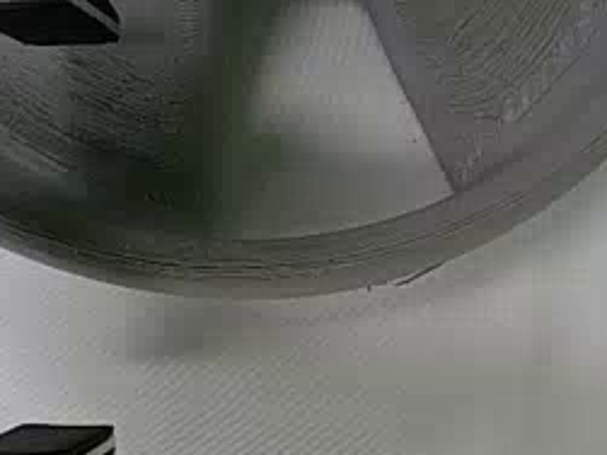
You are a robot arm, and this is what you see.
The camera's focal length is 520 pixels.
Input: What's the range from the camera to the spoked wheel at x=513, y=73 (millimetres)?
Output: Roughly 158mm
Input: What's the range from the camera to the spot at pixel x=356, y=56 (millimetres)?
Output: Roughly 174mm
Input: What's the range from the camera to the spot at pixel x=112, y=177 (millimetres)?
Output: Roughly 163mm
